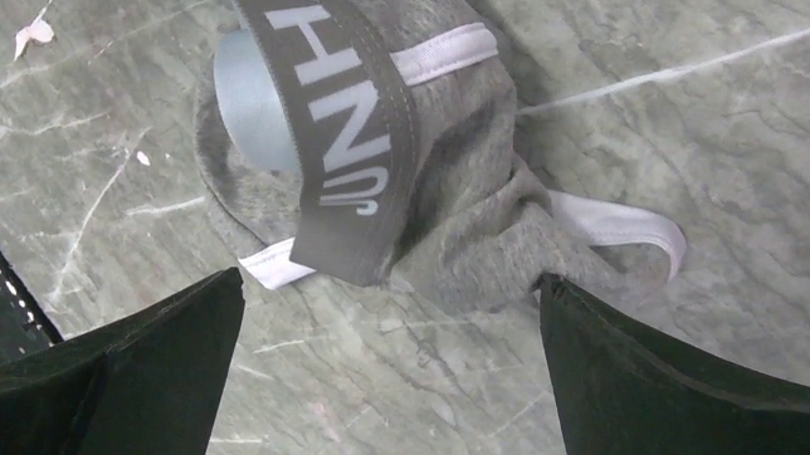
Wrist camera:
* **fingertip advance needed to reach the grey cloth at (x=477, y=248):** 1.1 centimetres
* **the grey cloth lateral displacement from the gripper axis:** Right 2.5 centimetres
